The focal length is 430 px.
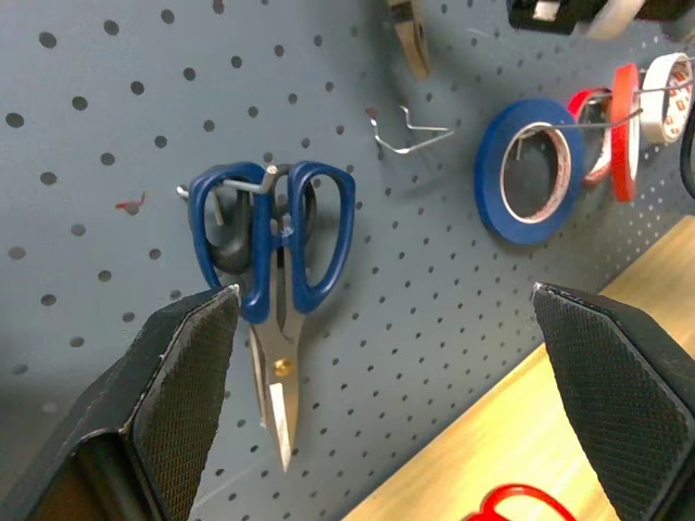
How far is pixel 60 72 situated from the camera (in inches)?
6.91

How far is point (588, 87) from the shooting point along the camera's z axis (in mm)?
373

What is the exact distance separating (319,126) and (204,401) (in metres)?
0.195

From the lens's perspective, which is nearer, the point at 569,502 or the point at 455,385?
the point at 569,502

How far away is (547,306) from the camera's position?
9.8 cm

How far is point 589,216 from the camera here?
430 millimetres

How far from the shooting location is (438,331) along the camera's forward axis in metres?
0.351

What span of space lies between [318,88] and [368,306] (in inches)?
5.77

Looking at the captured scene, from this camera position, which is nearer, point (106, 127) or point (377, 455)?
point (106, 127)

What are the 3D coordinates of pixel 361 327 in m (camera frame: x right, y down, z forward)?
(0.011, 0.046, 0.303)

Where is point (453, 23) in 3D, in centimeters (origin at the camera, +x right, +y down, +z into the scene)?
(7.0, -15.6, 27.5)

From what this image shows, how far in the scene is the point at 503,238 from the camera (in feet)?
1.201

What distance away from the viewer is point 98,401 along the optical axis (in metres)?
0.062

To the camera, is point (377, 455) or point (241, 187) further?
point (377, 455)

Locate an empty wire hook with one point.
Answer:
[408, 125]

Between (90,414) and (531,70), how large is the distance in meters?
0.365

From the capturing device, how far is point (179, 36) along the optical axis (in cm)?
19.6

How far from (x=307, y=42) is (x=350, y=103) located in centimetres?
4.0
